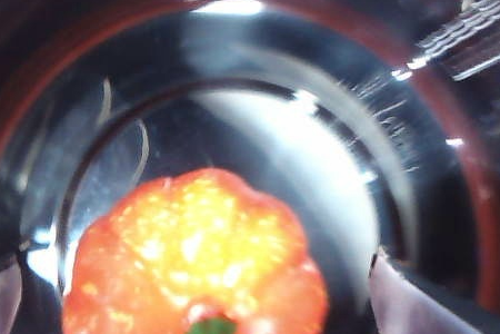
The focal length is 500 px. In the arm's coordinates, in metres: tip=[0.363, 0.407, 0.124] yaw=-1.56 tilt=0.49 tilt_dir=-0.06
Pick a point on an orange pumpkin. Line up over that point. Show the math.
Orange pumpkin: at (195, 283)
Going straight down, the gripper lands at: (196, 266)
Gap right in the image ≈ 0.000 m
Gap up in the image ≈ -0.005 m
Image right, in the arm's axes = (cos(yaw), sin(yaw)) = (cos(-1.56), sin(-1.56)) = (0.011, -1.000)
Image up, in the arm's axes = (-sin(yaw), cos(yaw)) = (1.000, 0.011)
Move = gap right × image right + gap up × image up = 0.000 × (0.011, -1.000) + (-0.005) × (1.000, 0.011) = (-0.005, 0.000) m
Goal = tip + move = (0.363, 0.407) + (-0.005, 0.000) = (0.358, 0.407) m
Distance to move = √((-0.005)² + 0.000²) = 0.005 m
Lined up before the move (within 0.02 m)? 0.005 < 0.02, so yes
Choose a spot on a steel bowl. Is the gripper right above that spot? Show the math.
Steel bowl: at (299, 37)
Going straight down, the gripper lands at: (196, 266)
Gap right in the image ≈ 0.040 m
Gap up in the image ≈ 0.083 m
Image right, in the arm's axes = (cos(yaw), sin(yaw)) = (cos(-1.56), sin(-1.56)) = (0.011, -1.000)
Image up, in the arm's axes = (-sin(yaw), cos(yaw)) = (1.000, 0.011)
Move = gap right × image right + gap up × image up = 0.040 × (0.011, -1.000) + 0.083 × (1.000, 0.011) = (0.083, -0.039) m
Goal = tip + move = (0.363, 0.407) + (0.083, -0.039) = (0.446, 0.368) m
Distance to move = √(0.083² + (-0.039)²) = 0.092 m
Lined up (within 0.02 m)? 0.092 ≥ 0.02, so no
